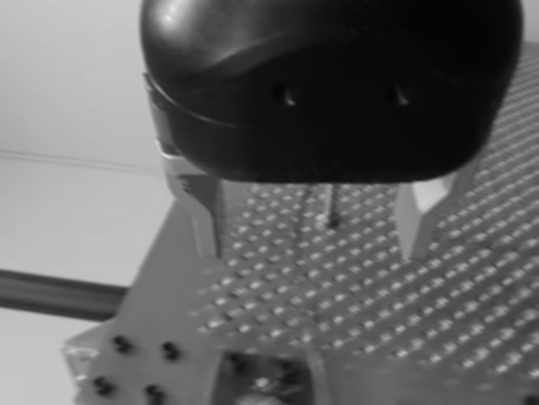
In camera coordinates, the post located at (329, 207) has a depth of 41.5 cm.
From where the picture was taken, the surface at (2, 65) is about 151.8 cm away.
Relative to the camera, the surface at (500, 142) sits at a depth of 54.4 cm.
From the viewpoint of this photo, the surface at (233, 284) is 36.2 cm away.
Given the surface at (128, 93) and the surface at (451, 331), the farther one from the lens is the surface at (128, 93).
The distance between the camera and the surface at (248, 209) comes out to 43.2 cm.
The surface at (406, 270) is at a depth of 37.9 cm.
